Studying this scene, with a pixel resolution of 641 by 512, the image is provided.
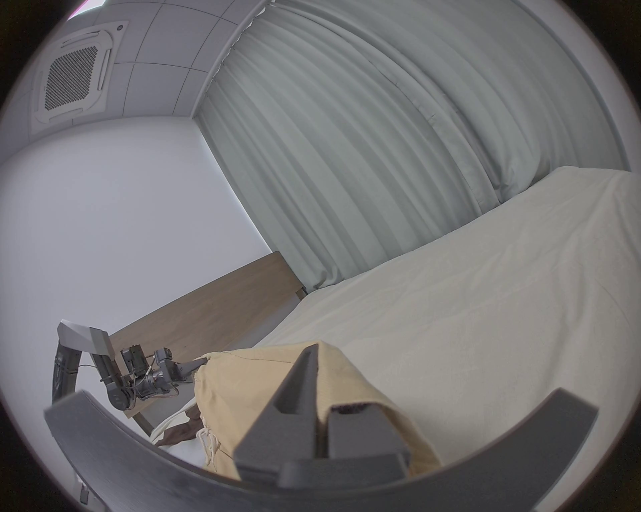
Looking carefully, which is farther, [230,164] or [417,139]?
[230,164]

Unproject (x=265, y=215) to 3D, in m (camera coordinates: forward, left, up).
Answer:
(1.402, 0.454, 0.343)

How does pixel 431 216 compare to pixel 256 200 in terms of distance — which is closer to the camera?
pixel 431 216

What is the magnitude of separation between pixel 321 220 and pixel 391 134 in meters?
0.710

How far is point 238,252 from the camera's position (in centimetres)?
132.6

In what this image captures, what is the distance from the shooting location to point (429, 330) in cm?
33.2

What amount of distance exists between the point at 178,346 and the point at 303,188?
1.269 m

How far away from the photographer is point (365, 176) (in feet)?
3.104

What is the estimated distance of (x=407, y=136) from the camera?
751 millimetres

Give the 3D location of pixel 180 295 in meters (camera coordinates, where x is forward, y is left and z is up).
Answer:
(0.893, 0.877, -0.241)

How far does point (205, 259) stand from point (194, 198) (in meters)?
0.575

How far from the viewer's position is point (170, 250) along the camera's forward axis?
0.957 metres

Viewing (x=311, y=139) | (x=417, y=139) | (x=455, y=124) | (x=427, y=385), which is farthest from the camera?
(x=311, y=139)

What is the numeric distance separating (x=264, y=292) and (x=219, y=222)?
70.2 centimetres

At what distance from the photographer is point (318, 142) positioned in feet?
3.292

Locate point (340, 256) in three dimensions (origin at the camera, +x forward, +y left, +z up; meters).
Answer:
(1.256, -0.146, 0.002)

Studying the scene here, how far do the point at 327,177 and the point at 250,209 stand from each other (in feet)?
2.531

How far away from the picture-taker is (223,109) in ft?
4.080

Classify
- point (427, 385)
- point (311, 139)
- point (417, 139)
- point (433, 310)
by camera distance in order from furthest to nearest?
point (311, 139) > point (417, 139) > point (433, 310) > point (427, 385)

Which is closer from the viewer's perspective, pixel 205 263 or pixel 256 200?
pixel 205 263

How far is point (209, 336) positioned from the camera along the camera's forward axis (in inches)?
33.28

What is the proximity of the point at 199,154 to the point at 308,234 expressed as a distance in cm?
144.1

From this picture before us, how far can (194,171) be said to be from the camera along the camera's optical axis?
1.300 m
